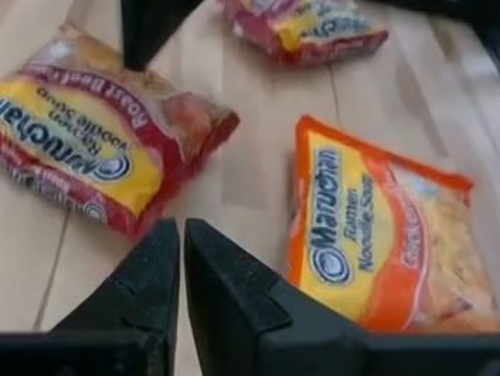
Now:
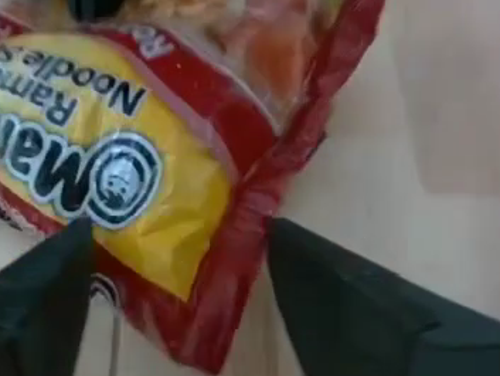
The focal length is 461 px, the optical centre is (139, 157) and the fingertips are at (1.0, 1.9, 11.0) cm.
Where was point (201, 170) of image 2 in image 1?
[151, 170]
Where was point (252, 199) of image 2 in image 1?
[169, 186]
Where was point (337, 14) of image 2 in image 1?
[220, 123]
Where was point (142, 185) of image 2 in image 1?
[121, 168]
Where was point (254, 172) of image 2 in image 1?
[171, 176]
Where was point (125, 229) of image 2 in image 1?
[110, 184]
